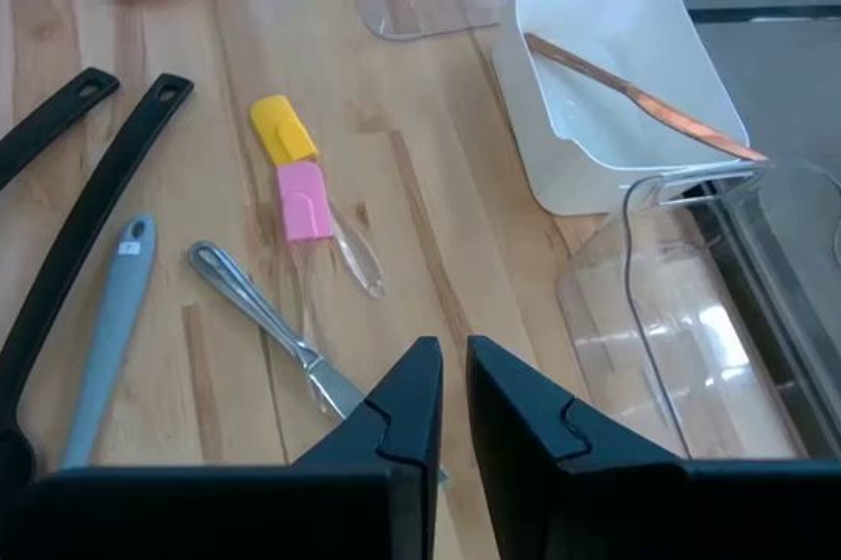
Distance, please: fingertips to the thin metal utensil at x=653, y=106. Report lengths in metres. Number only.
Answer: 0.354
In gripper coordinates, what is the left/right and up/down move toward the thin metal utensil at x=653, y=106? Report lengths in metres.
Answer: right: 0.171; up: 0.042
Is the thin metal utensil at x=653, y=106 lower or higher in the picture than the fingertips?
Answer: higher
